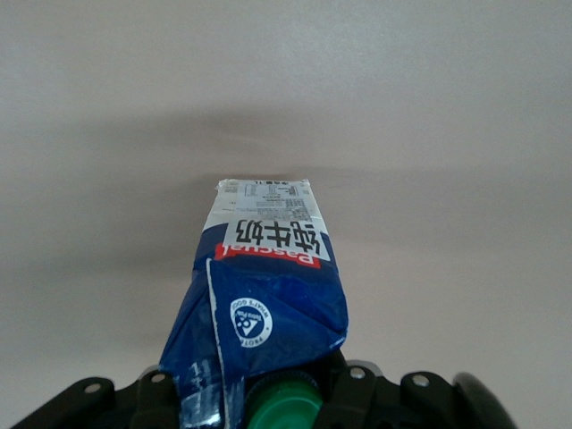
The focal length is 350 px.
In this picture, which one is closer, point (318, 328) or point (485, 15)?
point (318, 328)

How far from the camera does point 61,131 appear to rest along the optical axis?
324 mm

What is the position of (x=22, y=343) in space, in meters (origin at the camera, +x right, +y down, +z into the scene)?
(-0.314, 0.151, 0.405)

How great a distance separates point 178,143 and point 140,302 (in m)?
0.19

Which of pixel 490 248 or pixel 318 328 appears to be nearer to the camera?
pixel 318 328

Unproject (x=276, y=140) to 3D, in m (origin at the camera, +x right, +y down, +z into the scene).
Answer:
(-0.011, -0.073, 0.335)

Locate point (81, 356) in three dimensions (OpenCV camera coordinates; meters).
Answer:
(-0.250, 0.170, 0.415)

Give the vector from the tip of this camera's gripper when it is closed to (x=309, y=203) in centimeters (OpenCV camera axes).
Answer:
(2.6, -6.8, 7.6)

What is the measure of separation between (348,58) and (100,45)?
21.9 cm

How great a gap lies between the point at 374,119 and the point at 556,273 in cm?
28.8

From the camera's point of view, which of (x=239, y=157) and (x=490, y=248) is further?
(x=490, y=248)

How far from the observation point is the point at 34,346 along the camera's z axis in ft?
1.33

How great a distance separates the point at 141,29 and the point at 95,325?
32.3cm

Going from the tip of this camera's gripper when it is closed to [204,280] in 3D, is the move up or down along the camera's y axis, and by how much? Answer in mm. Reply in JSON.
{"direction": "up", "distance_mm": 35}

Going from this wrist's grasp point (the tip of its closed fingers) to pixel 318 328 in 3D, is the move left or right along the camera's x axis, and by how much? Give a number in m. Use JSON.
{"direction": "right", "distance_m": 0.022}

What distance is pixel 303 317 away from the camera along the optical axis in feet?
0.42

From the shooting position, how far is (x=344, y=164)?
34.6 cm

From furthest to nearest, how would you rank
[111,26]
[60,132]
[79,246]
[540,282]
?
[540,282] > [79,246] > [60,132] > [111,26]

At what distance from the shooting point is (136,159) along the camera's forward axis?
33.6cm

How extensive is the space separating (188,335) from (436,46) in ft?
1.05

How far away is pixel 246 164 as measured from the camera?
342 mm

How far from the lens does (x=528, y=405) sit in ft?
1.55

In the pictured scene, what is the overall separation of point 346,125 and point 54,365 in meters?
0.44

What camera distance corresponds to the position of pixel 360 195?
358 millimetres

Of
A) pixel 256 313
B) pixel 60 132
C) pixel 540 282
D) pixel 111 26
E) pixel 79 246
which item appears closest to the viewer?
pixel 256 313

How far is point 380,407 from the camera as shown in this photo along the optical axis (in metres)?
0.10

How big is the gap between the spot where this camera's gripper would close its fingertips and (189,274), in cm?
23.9
